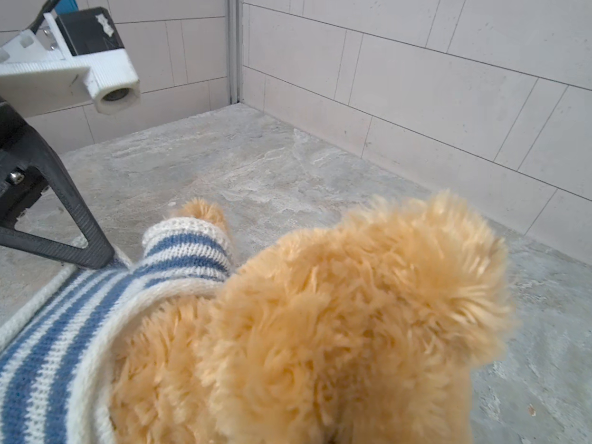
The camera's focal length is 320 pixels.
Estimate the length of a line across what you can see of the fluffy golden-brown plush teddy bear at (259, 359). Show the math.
Actual size ≈ 11.7 cm
Endpoints: (118, 359), (492, 359)
Size in pixels = 492 − 118 = 374 px
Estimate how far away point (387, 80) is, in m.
0.597
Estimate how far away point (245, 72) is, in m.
0.826
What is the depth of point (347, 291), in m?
0.093
